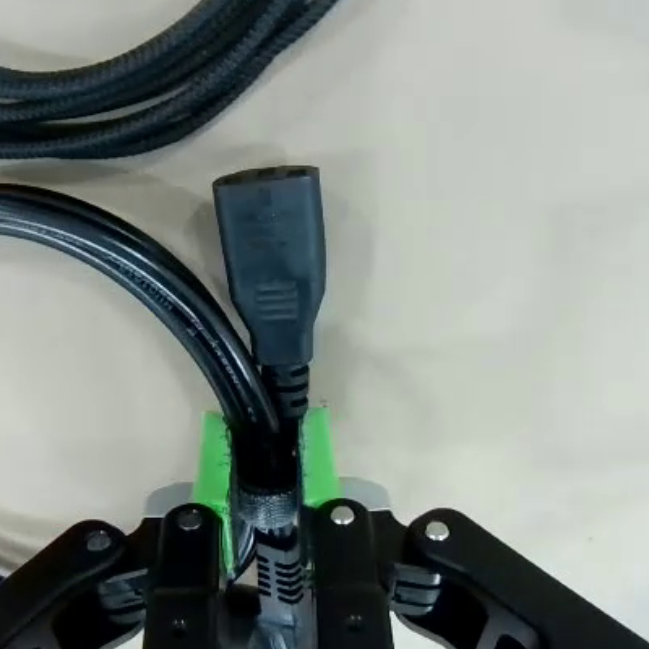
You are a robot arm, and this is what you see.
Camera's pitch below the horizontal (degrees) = 66°
